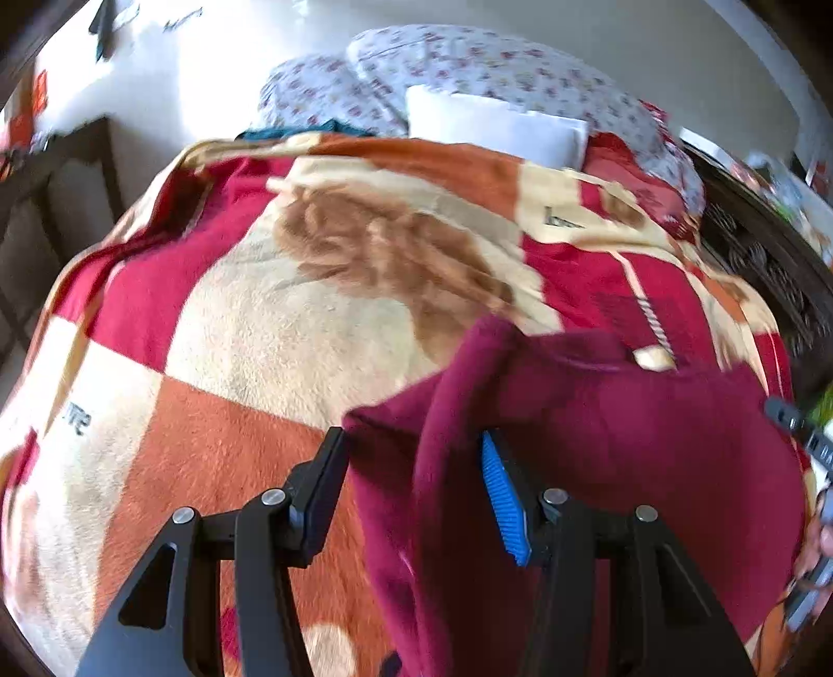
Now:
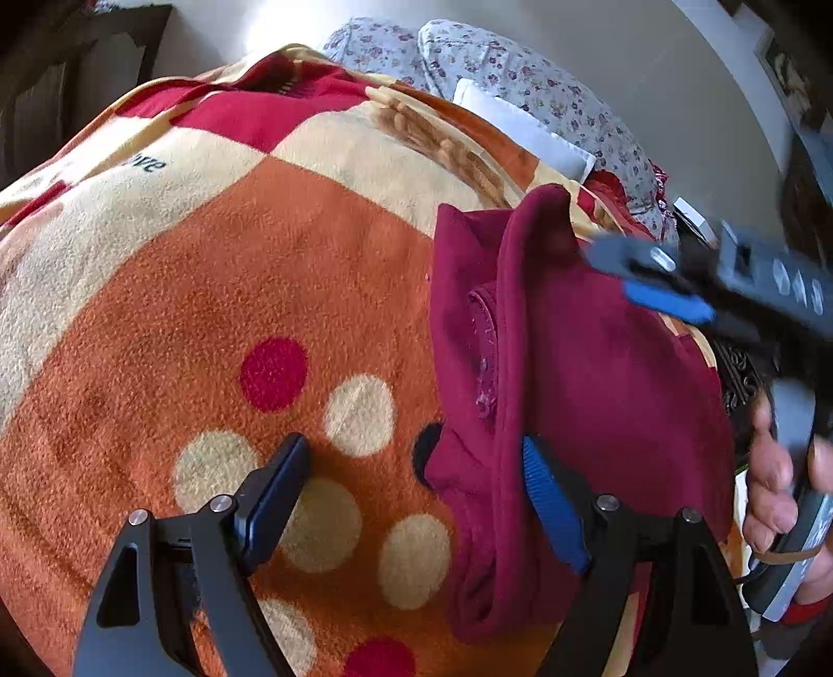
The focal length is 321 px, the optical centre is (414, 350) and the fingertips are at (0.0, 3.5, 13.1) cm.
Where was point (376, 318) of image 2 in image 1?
[316, 567]
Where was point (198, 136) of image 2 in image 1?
[106, 361]
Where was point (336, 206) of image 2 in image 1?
[238, 437]
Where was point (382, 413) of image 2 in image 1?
[344, 653]
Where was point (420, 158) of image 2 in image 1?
[325, 297]
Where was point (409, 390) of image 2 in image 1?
[368, 626]
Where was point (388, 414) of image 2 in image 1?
[349, 653]
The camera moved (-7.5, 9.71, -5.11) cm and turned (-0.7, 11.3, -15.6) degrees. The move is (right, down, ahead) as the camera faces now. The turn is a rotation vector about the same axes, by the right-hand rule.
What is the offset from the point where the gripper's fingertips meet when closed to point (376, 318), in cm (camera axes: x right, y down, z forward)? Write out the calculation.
In image 1: (316, 567)
Lens distortion: too large to triangulate
Depth by eye ≈ 15.7 cm
Right of the camera = (x − centre x) × depth ÷ focal length = (376 − 414) × 15.7 ÷ 321 = -1.9 cm
Down from the camera = (y − centre y) × depth ÷ focal length = (318 − 350) × 15.7 ÷ 321 = -1.6 cm
From the fingertips = (right, down, depth) − fingertips = (-1.9, -1.6, 15.7) − (0.0, 3.5, 13.1) = (-1.9, -5.1, 2.6) cm
Between the fingers? no
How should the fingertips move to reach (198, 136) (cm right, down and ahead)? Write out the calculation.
In image 1: (106, 361)
Lens distortion: too large to triangulate
Depth by eye ≈ 15.0 cm
Right of the camera ≈ -15.5 cm
Down from the camera ≈ -15.3 cm
From the fingertips = (right, down, depth) − fingertips = (-15.5, -15.3, 15.0) − (0.0, 3.5, 13.1) = (-15.5, -18.8, 1.9) cm
Between the fingers? no
